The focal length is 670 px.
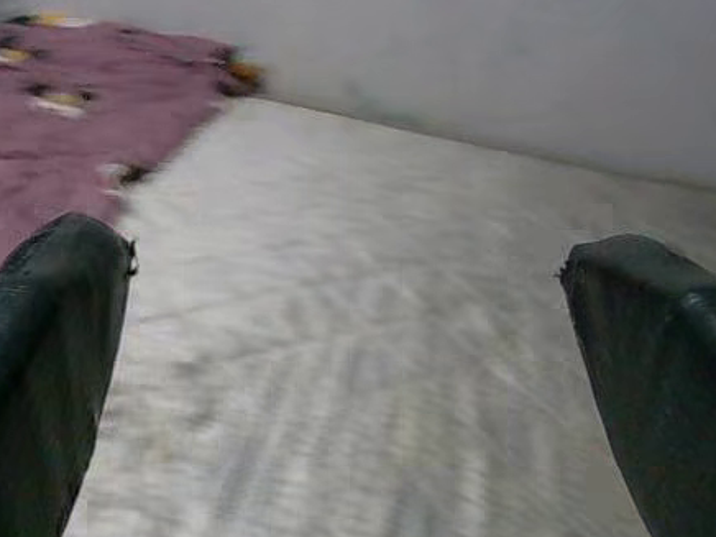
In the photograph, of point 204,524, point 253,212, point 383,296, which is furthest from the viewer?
point 253,212

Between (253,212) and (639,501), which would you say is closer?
(639,501)

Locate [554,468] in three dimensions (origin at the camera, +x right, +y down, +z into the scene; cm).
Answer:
(18.0, 18.5, 65.4)

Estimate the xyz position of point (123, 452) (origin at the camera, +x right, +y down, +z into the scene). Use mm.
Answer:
(-201, 157, 568)

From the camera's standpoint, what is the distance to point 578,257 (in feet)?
0.345

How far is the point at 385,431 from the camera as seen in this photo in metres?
0.651

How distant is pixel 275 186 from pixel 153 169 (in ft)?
0.626

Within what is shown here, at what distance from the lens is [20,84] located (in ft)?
3.729

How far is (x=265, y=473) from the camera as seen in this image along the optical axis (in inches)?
22.81

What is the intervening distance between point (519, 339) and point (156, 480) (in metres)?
0.451

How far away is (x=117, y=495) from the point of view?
533mm

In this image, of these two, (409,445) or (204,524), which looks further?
(409,445)

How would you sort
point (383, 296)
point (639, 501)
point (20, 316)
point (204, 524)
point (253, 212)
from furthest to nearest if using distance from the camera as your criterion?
point (253, 212) → point (383, 296) → point (204, 524) → point (639, 501) → point (20, 316)

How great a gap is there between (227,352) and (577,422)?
36.5 cm

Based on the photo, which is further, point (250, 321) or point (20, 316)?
point (250, 321)

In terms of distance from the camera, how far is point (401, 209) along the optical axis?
1.042m

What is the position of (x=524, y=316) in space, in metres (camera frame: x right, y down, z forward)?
(0.204, 0.058, 0.857)

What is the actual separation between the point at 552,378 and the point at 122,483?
1.525 feet

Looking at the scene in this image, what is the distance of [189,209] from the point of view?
0.932 m

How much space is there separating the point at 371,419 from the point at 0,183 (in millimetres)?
596

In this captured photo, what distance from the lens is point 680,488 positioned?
0.265 feet

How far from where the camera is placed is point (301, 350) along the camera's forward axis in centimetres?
72.3

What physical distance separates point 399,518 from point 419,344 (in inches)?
9.37
